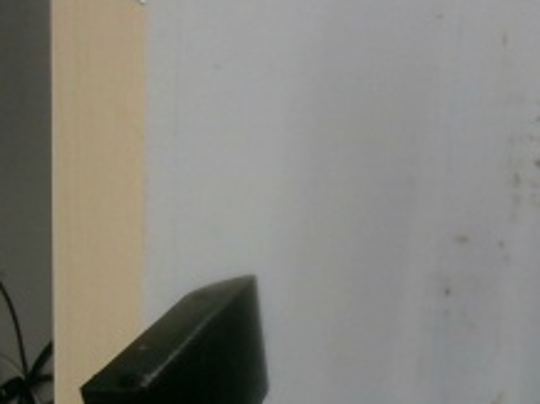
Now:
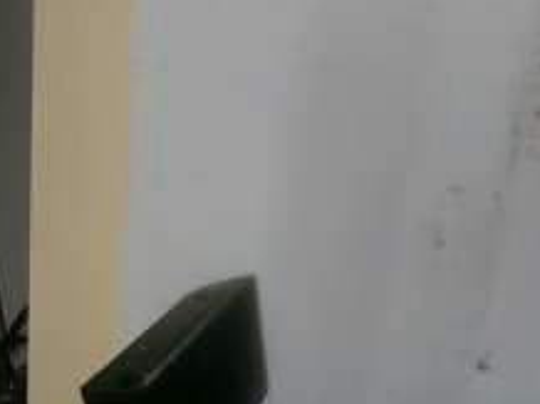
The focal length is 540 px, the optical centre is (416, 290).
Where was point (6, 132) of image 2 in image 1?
[23, 177]
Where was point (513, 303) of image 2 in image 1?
[522, 347]
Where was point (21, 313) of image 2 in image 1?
[42, 352]
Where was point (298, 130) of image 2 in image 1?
[306, 187]
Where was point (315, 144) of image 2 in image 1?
[323, 200]
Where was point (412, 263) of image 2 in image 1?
[422, 312]
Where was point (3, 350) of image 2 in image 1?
[26, 389]
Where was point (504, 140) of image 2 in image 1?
[505, 189]
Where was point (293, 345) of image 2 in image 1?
[310, 394]
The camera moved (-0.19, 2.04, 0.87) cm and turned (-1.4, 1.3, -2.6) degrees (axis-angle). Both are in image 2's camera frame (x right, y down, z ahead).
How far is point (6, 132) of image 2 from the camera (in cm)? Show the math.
Same point in image 1: (23, 177)
Lens distortion: too large to triangulate
Estimated depth: about 111.4 cm
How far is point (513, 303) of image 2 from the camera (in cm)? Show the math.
Same point in image 1: (522, 347)
Lens distortion: small
Corrected for the turn = (522, 347) rotated by (1.4, -1.3, 2.6) degrees = (507, 338)
Parallax in y = 338 - 303 = 35 px
Pixels from centre = 338 - 290 = 48 px
Depth = (focal length * move down - pixels from centre * move ahead) / parallax = (540 * 2.04 - 48 * 0.87) / 35 = (1101.6 - 41.76) / 35 = 1059.84 / 35 = 30.3 cm
